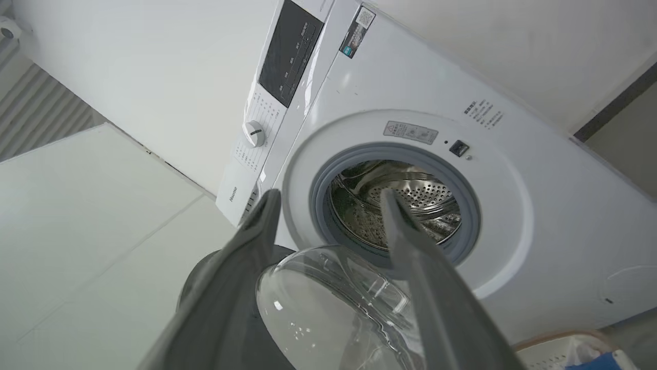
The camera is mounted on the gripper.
| farther-by pixel <82, 247> vs pixel <347, 112> | 68.3 cm |
| nearest to cam (pixel <115, 205>|pixel <489, 18>) | pixel <489, 18> |
| how much farther pixel <162, 228> is than pixel <497, 135> | 98.3 cm |
| camera range to pixel <316, 17> | 37.6 cm |
